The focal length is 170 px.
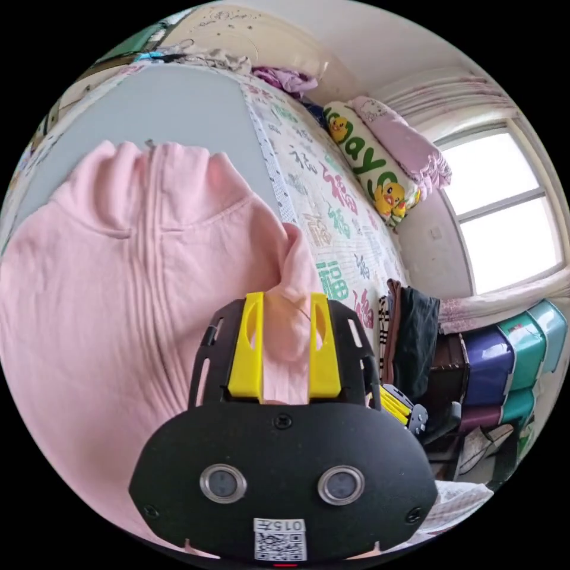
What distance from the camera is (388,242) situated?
2.935 feet

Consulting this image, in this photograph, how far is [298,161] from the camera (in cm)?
41.2

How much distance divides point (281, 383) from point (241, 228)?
0.643 feet

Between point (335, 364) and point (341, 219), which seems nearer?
point (335, 364)

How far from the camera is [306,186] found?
391mm

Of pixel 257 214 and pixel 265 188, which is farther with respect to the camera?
pixel 265 188

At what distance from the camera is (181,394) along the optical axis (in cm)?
11.7

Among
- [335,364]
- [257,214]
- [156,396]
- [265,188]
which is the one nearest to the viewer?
[335,364]

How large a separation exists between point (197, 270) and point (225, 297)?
41mm

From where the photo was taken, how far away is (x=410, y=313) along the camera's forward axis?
413 millimetres

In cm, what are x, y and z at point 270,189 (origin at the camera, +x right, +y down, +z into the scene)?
(-3.1, -19.4, 28.3)

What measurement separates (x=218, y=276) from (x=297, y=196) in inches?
11.30

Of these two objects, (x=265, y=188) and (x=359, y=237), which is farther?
(x=359, y=237)

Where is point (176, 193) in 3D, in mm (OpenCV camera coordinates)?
(-120, -106, 139)

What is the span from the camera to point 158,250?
12.9cm

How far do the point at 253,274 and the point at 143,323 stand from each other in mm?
130

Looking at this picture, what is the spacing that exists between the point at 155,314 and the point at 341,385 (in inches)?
6.01

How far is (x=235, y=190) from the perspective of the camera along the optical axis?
0.611ft

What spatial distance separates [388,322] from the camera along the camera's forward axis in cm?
46.2

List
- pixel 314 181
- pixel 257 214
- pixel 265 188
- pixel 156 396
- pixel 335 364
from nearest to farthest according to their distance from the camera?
pixel 335 364
pixel 156 396
pixel 257 214
pixel 265 188
pixel 314 181

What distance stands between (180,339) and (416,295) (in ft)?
1.923

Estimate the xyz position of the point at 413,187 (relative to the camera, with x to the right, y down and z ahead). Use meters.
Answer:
(0.729, -0.594, 0.677)

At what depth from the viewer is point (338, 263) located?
382mm
